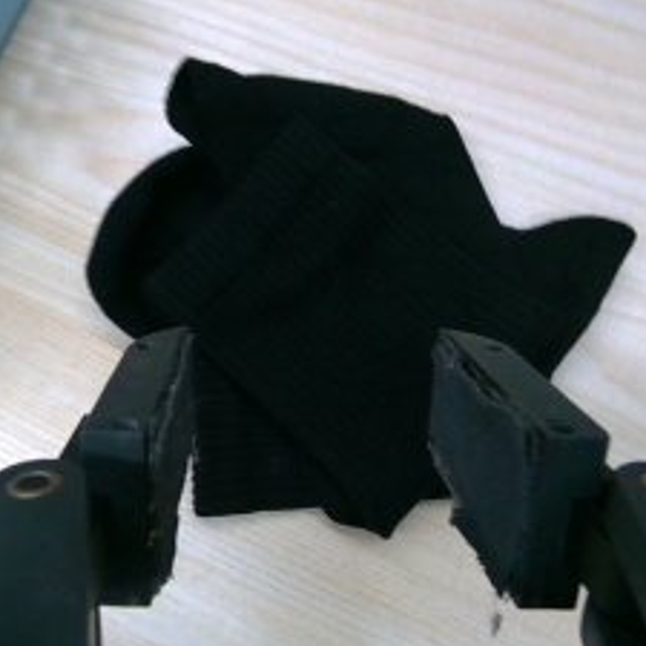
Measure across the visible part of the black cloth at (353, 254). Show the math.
Real size ≈ 14.3 cm
Edge pixels: (218, 512), (428, 113)
Size in the image = √((428 - 218)² + (512 - 113)²) = 451 px
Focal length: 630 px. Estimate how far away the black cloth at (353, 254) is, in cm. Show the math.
Distance = focal length × real size / size in the image = 630 × 14.3 / 451 = 20.0 cm
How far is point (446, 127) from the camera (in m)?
0.203
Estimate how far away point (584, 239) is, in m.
0.188
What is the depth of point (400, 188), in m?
0.193
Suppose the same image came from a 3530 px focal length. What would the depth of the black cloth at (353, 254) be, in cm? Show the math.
Distance = focal length × real size / size in the image = 3530 × 14.3 / 451 = 111.9 cm
